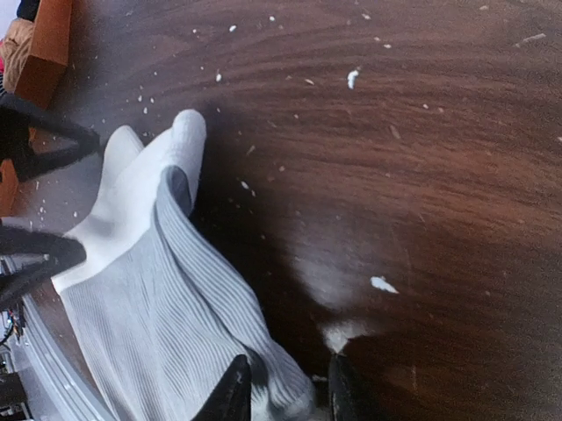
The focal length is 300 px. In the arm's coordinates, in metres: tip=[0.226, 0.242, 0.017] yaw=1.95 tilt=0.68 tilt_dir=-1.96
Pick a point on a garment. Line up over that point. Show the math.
Garment: pixel (161, 310)
Going straight down, the gripper lands at: (289, 368)
Offset right in the image ~ -0.059 m
Offset up in the image ~ 0.013 m
Image right, in the arm's axes = (cos(yaw), sin(yaw)) = (cos(1.95), sin(1.95)) = (-0.370, 0.929)
Image up, in the arm's axes = (-sin(yaw), cos(yaw)) = (-0.929, -0.370)
Move = offset right * image right + offset up * image up = -0.059 * (-0.370, 0.929) + 0.013 * (-0.929, -0.370) = (0.010, -0.060) m
Target = tip + move = (0.226, 0.242) + (0.010, -0.060) = (0.236, 0.182) m
Length of the move = sqrt(0.010**2 + (-0.060)**2) = 0.061 m
Lined up before moving (within 0.02 m)? 0.061 >= 0.02, so no
